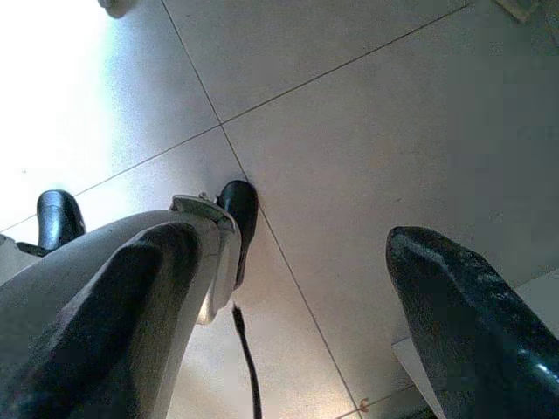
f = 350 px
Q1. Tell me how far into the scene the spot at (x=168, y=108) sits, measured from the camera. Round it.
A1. roughly 62 cm

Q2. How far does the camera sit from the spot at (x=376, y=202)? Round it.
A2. roughly 65 cm

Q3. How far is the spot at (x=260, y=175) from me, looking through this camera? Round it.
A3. roughly 63 cm

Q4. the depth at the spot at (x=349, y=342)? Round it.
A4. roughly 67 cm

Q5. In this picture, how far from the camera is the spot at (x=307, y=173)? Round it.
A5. roughly 63 cm

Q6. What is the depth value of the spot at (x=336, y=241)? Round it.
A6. roughly 65 cm

